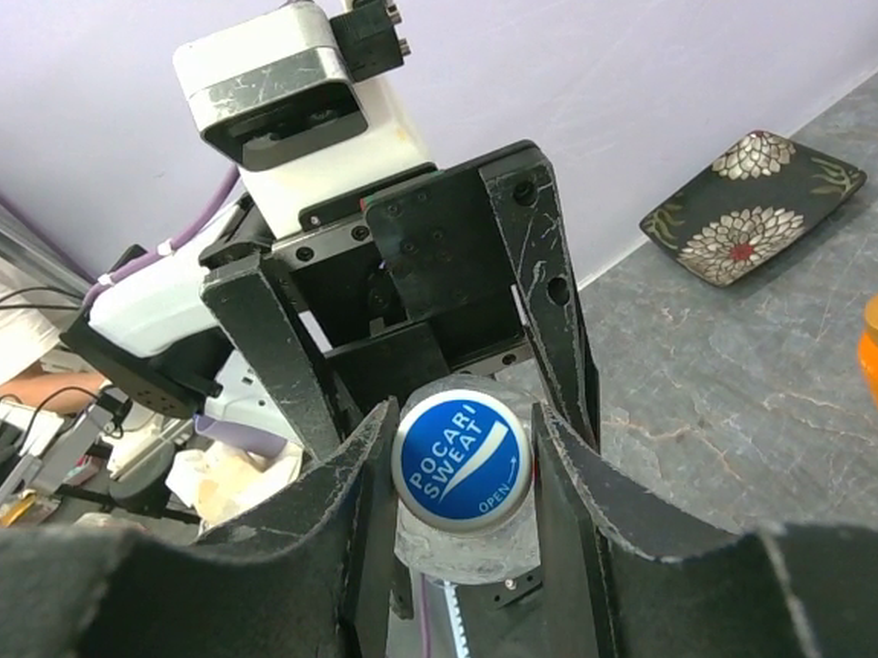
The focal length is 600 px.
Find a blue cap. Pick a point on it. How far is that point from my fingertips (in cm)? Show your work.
Where the fingertips would meet: pixel (469, 417), depth: about 14.9 cm
Blue cap: pixel (460, 454), depth: about 12.3 cm
Forward = object depth - fingertip depth = 12.3 - 14.9 = -2.6 cm
Right of the fingertips: about -0.1 cm
Down from the fingertips: about 0.4 cm
Straight-line distance = sqrt(forward^2 + right^2 + down^2) = sqrt((-2.6)^2 + (-0.1)^2 + 0.4^2) = 2.6 cm
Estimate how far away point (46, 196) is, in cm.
65.8
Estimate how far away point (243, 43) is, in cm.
15.3
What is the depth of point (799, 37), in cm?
74.2
